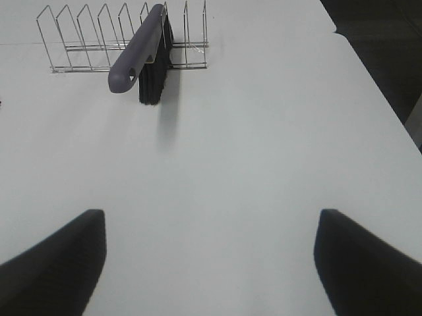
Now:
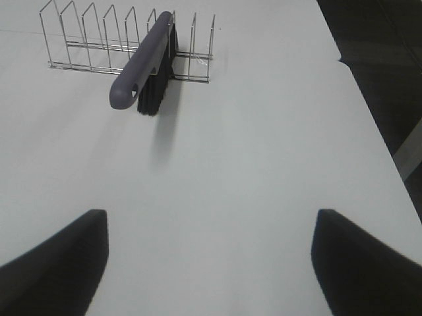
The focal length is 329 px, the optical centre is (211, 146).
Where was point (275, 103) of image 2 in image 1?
[274, 79]
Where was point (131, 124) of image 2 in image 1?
[135, 115]
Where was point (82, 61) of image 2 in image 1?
[82, 63]
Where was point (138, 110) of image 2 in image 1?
[140, 101]
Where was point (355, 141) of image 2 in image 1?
[358, 106]
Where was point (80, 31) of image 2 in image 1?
[77, 35]
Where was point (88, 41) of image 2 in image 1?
[86, 44]
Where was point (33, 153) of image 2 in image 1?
[44, 152]
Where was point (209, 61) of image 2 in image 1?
[205, 48]
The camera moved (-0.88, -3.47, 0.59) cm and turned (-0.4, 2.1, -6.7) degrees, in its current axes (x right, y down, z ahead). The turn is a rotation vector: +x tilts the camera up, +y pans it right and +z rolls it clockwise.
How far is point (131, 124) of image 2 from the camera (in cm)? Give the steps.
Same point in image 1: (135, 115)
Lens distortion: small
Without the rotation = (135, 115) rotated by (0.4, -2.1, 6.7) degrees = (126, 103)
Disparity in y = 103 - 124 = -21 px
Pixels from centre = 103 - 146 = -43 px
Depth = (focal length * move down - pixels from centre * move ahead) / disparity = (329 * (-3.47) - (-43) * 0.59) / (-21) = (-1141.63 - (-25.37)) / (-21) = -1116.26 / (-21) = 53.2 cm
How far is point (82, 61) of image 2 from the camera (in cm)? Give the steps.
Same point in image 1: (82, 63)
Lens distortion: small
Without the rotation = (82, 63) rotated by (0.4, -2.1, 6.7) degrees = (79, 44)
Disparity in y = 44 - 61 = -17 px
Pixels from centre = 44 - 146 = -102 px
Depth = (focal length * move down - pixels from centre * move ahead) / disparity = (329 * (-3.47) - (-102) * 0.59) / (-17) = (-1141.63 - (-60.18)) / (-17) = -1081.45 / (-17) = 63.6 cm
